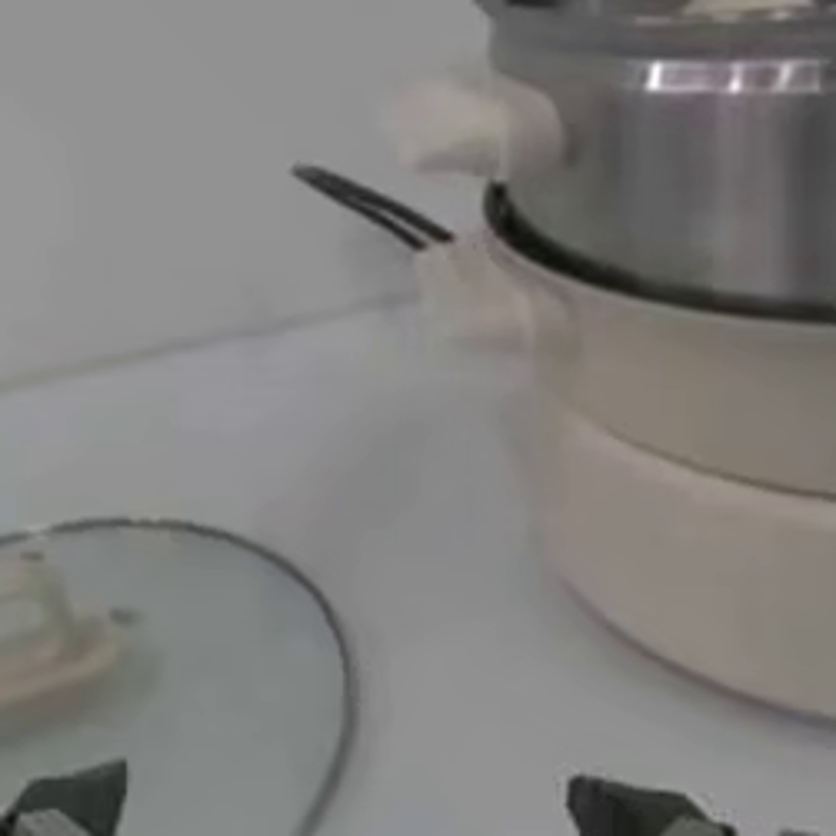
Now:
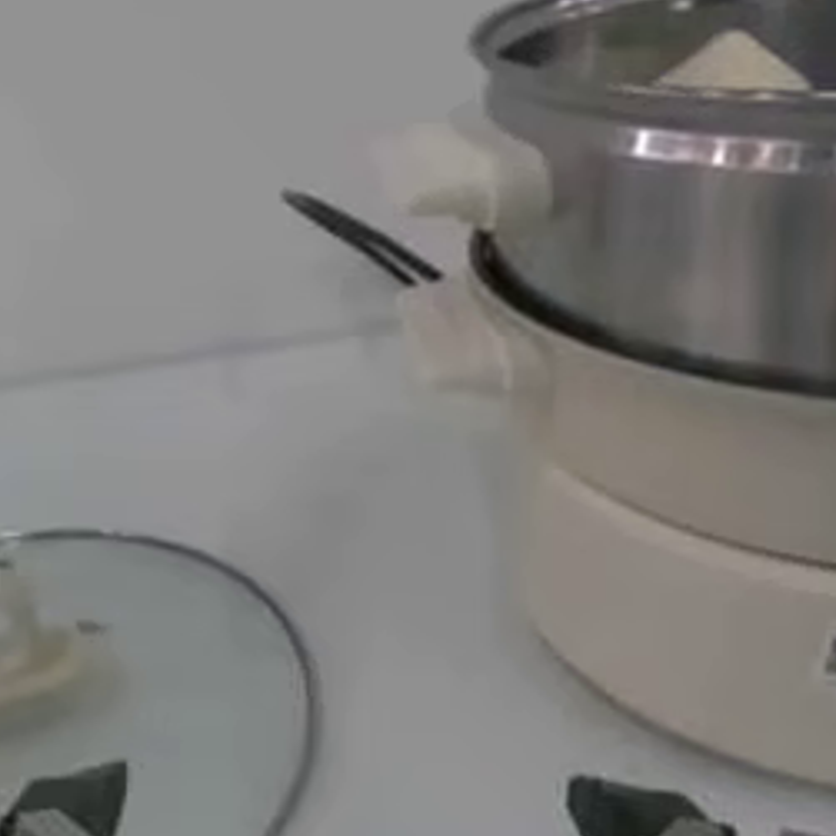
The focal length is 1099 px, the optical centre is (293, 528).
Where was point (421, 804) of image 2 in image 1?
[466, 771]
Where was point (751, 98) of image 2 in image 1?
[766, 18]
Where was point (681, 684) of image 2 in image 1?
[726, 634]
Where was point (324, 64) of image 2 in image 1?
[327, 34]
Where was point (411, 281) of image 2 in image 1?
[422, 244]
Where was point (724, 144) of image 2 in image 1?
[740, 70]
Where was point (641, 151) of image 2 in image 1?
[654, 85]
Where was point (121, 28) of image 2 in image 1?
[120, 12]
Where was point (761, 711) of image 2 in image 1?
[810, 656]
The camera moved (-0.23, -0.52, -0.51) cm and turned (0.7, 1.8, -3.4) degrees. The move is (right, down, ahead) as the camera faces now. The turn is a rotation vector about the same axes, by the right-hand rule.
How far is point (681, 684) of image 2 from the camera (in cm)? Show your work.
Match in image 1: (726, 634)
Lens distortion: small
With the camera's turn undone = (726, 634) rotated by (-0.7, -1.8, 3.4) degrees = (680, 670)
Shift in y = 670 - 684 = -14 px
Pixels from centre = 670 - 528 = 142 px
Depth = (focal length * move down - pixels from centre * move ahead) / shift = (1099 * (-0.52) - 142 * (-0.51)) / (-14) = (-571.48 - (-72.42)) / (-14) = -499.06 / (-14) = 35.6 cm
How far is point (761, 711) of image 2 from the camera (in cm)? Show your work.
Match in image 1: (810, 656)
Lens distortion: small
With the camera's turn undone = (810, 656) rotated by (-0.7, -1.8, 3.4) degrees = (761, 697)
Shift in y = 697 - 711 = -14 px
Pixels from centre = 697 - 528 = 169 px
Depth = (focal length * move down - pixels from centre * move ahead) / shift = (1099 * (-0.52) - 169 * (-0.51)) / (-14) = (-571.48 - (-86.19)) / (-14) = -485.29 / (-14) = 34.7 cm
